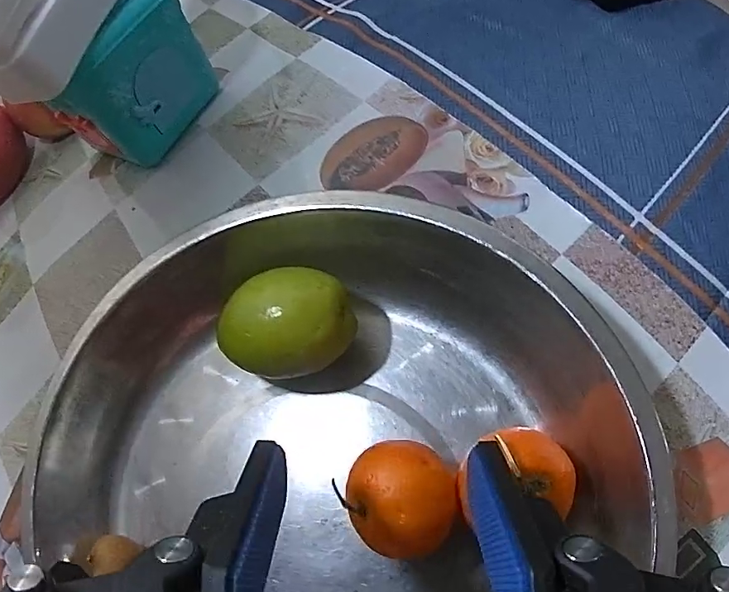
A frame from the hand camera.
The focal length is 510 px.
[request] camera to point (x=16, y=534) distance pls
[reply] About 7.5 inches
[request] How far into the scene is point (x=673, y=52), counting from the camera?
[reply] About 8.6 inches
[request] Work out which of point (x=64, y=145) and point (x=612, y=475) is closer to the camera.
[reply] Point (x=612, y=475)
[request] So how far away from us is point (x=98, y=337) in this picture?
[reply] About 7.3 inches
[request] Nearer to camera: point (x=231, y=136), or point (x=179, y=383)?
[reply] Point (x=179, y=383)
